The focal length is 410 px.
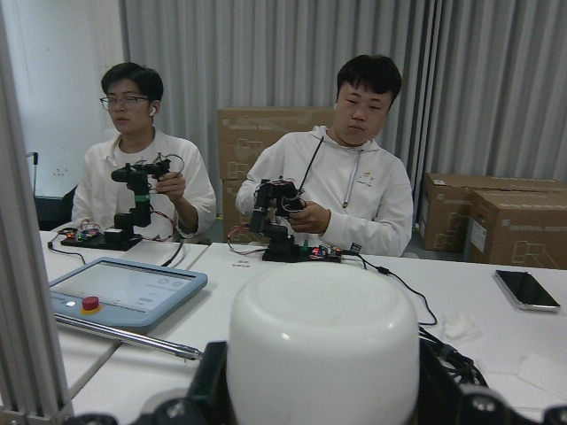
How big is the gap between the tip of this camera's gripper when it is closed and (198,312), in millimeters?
676

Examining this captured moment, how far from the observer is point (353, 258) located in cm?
102.9

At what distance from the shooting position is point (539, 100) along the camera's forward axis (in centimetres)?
279.2

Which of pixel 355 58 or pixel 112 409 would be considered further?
pixel 355 58

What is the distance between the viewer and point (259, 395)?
10.7 cm

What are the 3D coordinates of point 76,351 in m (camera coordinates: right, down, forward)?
(-0.349, 0.234, 0.674)

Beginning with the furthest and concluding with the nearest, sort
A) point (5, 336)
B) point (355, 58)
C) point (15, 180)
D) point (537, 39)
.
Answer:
point (537, 39), point (355, 58), point (5, 336), point (15, 180)

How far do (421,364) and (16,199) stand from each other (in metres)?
0.360

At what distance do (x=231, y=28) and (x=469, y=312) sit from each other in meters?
2.736

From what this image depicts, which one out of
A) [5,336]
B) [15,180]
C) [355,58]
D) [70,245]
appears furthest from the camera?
[355,58]

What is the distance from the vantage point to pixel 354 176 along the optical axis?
133.0 cm

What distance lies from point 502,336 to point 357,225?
23.07 inches

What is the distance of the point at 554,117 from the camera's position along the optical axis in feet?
9.264

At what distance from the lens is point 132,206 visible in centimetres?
141.4

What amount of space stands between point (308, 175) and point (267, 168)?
16.1 cm

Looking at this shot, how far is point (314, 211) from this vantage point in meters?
1.182

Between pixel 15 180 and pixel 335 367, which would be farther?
pixel 15 180

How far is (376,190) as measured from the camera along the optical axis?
4.340 ft

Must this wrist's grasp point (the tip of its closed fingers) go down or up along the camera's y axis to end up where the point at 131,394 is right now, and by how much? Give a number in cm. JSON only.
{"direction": "down", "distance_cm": 20.7}

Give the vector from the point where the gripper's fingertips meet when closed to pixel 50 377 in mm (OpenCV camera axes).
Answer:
(-251, 110, 252)

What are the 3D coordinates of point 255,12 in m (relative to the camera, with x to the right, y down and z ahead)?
(-0.232, -1.398, 2.901)

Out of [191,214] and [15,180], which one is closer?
[15,180]

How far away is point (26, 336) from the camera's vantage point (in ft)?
1.287

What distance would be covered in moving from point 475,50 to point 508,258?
1.410m

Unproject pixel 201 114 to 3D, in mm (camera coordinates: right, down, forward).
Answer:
(-670, -738, 3170)

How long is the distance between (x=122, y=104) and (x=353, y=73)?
761 millimetres

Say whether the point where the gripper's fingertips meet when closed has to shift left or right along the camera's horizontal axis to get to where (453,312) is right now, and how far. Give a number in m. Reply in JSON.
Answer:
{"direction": "right", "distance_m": 0.313}
